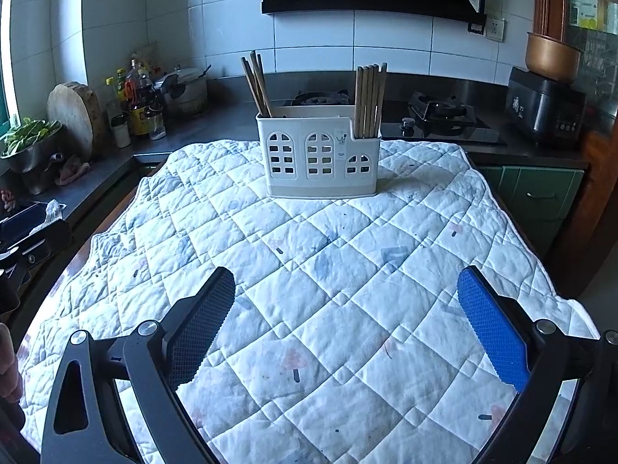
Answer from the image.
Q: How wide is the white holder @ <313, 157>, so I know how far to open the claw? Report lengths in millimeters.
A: 187
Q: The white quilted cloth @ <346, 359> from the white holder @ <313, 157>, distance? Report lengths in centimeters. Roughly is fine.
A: 30
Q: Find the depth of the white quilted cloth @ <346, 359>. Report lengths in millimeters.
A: 242
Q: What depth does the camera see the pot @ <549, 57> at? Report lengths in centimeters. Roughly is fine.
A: 68
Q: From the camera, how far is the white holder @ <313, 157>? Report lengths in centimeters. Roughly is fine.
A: 44
